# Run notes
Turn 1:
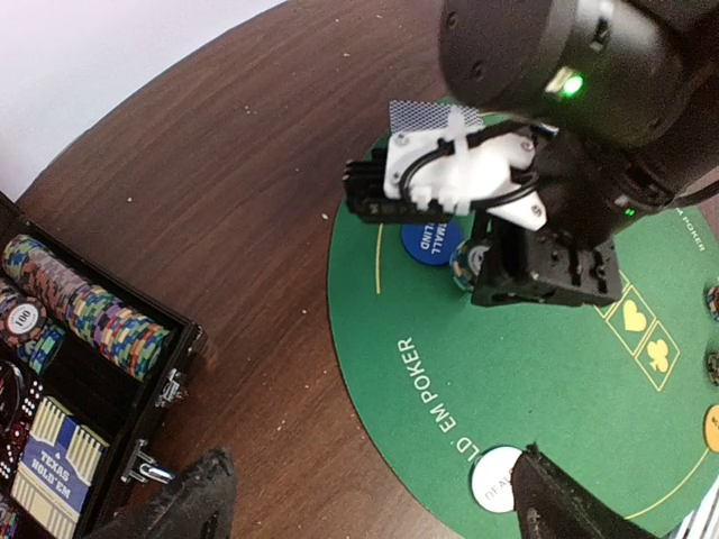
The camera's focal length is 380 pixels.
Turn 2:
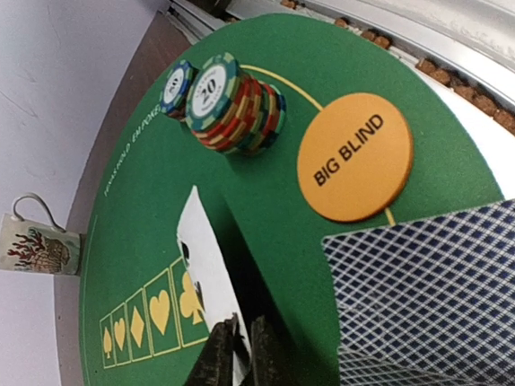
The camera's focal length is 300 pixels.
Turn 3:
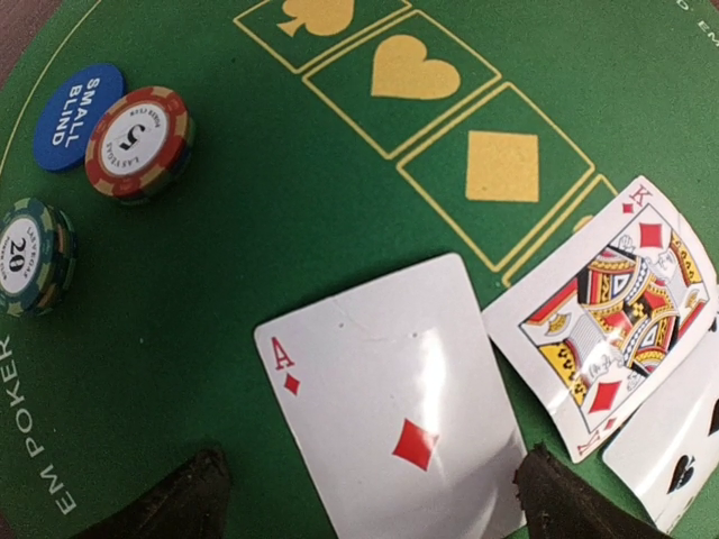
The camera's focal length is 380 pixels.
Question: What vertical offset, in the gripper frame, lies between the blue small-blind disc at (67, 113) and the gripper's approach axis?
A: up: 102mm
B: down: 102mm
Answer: A

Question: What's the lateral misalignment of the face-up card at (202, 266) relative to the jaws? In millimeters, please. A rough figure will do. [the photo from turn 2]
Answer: Left: 18mm.

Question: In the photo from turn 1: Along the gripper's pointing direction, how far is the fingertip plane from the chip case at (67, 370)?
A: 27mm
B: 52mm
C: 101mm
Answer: C

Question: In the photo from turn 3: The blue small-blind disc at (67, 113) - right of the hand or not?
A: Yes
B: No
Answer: B

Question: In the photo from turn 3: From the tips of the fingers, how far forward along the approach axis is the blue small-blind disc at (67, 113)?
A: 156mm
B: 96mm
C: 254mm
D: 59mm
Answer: D

